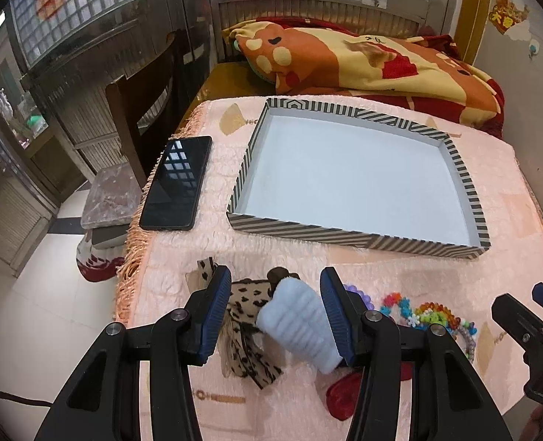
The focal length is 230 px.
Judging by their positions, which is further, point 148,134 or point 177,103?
point 177,103

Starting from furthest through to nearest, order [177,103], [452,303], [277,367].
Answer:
[177,103], [452,303], [277,367]

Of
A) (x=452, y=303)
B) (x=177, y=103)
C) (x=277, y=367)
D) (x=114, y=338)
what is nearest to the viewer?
(x=114, y=338)

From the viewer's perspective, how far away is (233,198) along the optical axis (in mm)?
231

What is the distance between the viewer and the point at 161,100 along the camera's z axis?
1.439 ft

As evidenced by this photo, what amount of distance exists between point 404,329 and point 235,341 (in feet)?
0.49

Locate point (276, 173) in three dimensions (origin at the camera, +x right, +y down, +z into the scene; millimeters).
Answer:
(7, -61, 289)

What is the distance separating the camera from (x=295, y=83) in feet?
1.13

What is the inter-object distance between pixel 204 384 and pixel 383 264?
220 mm

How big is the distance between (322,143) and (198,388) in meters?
0.34

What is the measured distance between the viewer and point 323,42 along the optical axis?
0.31 m

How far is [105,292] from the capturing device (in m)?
0.94

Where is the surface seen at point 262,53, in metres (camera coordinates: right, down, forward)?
(-0.016, -0.284, 0.310)

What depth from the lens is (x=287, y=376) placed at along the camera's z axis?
172 mm

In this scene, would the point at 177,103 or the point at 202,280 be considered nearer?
the point at 202,280

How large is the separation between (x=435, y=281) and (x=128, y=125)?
50.8 centimetres

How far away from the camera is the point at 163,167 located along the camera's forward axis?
0.968 ft

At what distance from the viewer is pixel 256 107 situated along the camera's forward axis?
0.35m

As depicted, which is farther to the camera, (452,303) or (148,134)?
(148,134)

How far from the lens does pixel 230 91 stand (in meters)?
0.43

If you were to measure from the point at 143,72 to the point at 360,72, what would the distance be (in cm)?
38.9

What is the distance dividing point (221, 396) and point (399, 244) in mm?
231

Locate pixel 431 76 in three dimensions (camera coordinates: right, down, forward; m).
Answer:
(0.311, -0.281, 0.295)
